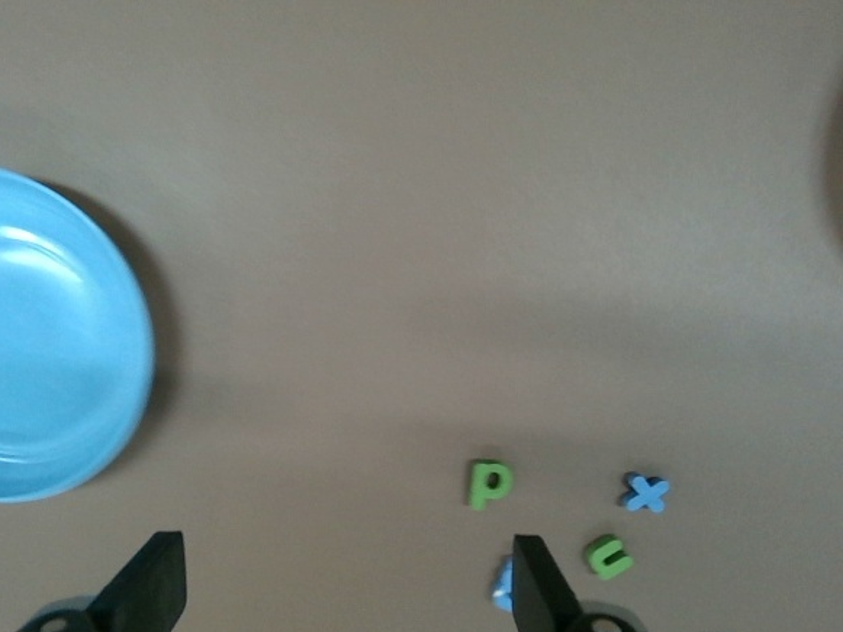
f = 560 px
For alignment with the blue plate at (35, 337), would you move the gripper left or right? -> Left.
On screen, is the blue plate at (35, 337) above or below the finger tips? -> Above.
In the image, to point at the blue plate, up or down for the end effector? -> Up.
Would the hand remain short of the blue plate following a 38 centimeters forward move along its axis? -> No.
